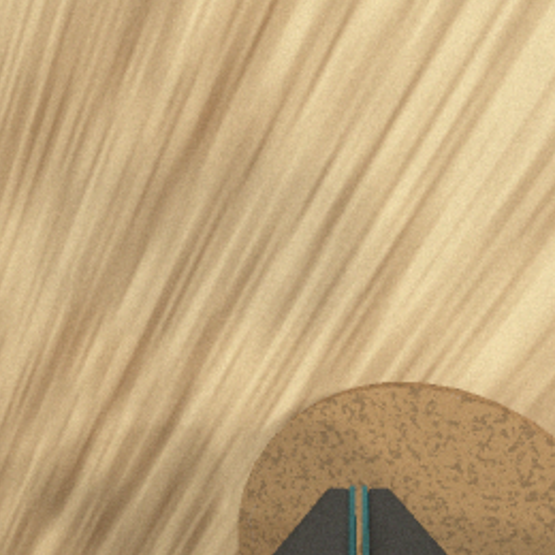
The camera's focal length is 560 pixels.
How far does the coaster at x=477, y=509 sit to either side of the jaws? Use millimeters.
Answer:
right by 28
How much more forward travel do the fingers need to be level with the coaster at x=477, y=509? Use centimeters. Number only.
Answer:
2.5
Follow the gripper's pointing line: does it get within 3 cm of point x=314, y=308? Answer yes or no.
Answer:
yes
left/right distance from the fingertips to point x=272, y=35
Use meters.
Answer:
left by 0.019
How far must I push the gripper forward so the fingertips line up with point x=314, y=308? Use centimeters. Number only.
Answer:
5.4
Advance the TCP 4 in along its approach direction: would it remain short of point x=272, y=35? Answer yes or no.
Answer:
no
